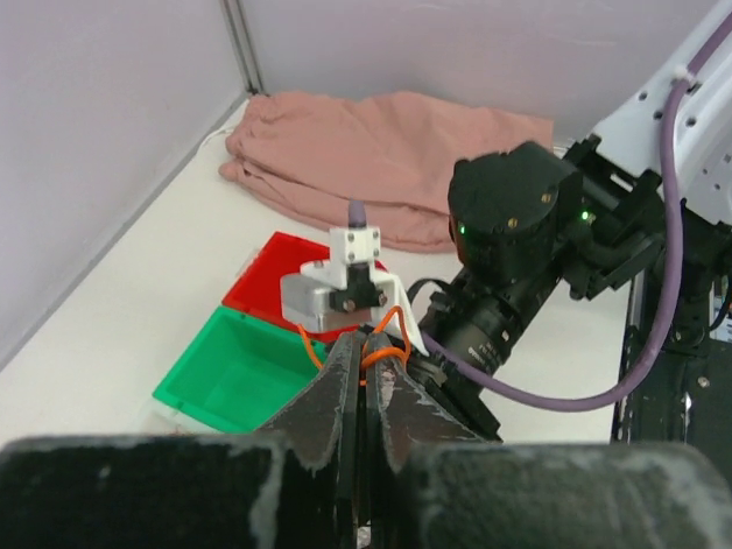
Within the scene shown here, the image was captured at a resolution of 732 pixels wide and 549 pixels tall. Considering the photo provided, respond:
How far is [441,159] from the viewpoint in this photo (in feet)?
2.55

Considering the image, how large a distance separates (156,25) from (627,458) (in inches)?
35.41

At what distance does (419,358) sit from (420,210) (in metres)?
0.47

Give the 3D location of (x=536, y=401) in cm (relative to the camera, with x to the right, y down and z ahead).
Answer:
(9.2, 6.8, 27.0)

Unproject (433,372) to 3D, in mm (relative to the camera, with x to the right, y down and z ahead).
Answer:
(35, 51, 263)

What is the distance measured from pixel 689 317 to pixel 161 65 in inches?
32.36

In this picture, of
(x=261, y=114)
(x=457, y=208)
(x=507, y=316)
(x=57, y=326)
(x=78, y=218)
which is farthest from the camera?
(x=261, y=114)

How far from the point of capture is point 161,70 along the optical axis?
797mm

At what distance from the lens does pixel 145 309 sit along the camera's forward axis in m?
0.67

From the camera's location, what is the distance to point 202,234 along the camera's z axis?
74.6 centimetres

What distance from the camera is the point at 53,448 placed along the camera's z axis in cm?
3.4

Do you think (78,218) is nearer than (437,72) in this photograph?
Yes

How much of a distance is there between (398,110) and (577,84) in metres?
0.28

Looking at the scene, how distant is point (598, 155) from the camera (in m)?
0.32

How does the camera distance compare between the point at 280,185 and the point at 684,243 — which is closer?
the point at 684,243

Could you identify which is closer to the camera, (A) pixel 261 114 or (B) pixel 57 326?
(B) pixel 57 326

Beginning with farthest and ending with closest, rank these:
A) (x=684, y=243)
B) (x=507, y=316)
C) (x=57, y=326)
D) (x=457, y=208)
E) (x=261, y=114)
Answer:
(x=261, y=114) > (x=57, y=326) > (x=684, y=243) > (x=507, y=316) > (x=457, y=208)

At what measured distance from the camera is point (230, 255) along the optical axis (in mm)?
713

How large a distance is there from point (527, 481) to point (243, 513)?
1.8 centimetres

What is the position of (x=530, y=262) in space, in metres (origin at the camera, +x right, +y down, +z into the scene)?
(0.089, -0.006, 0.272)

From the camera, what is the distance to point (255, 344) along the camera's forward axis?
0.57 metres

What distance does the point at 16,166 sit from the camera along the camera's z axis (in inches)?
24.39

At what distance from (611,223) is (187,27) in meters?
0.78
